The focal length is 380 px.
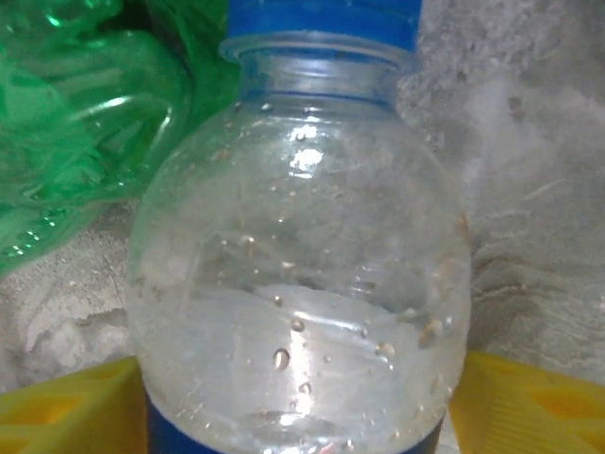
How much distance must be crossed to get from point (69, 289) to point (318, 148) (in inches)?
4.96

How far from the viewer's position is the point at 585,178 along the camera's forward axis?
0.241 ft

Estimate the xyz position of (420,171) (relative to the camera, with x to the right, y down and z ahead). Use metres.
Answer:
(0.021, -0.010, 0.068)

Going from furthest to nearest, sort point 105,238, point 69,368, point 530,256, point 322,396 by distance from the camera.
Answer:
point 69,368, point 105,238, point 530,256, point 322,396

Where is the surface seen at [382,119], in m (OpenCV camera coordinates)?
(0.014, -0.019, 0.067)

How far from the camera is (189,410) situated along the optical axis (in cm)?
6.2

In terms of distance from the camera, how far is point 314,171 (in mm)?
61

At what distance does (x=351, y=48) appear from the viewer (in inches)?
2.41

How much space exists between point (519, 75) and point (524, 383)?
0.059 meters

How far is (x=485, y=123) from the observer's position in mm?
77

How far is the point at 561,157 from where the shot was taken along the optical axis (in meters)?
0.074

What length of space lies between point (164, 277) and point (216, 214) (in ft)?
0.049

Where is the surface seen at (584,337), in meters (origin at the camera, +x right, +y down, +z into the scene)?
(0.060, 0.024, 0.080)

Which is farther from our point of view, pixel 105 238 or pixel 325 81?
pixel 105 238

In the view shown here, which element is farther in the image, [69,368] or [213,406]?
[69,368]

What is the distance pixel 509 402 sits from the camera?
6.7 centimetres

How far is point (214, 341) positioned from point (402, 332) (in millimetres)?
31

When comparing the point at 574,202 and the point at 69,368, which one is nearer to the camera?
the point at 574,202

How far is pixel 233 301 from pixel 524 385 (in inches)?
2.23

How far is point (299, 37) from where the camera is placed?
0.197ft

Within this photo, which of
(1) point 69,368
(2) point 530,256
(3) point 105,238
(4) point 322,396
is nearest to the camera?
(4) point 322,396

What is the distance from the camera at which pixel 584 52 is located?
68 millimetres
